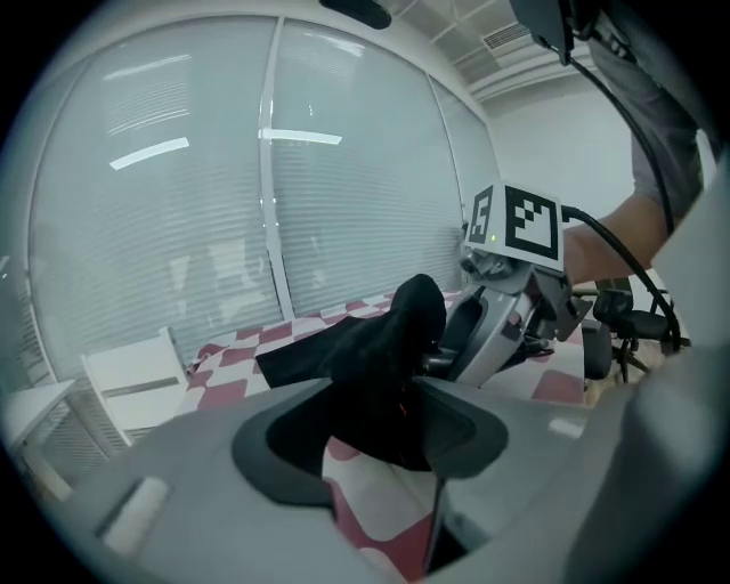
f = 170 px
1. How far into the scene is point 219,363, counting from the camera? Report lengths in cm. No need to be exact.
29 cm
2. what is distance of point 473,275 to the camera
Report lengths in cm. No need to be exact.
17 cm
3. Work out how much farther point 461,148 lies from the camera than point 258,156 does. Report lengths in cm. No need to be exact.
55 cm
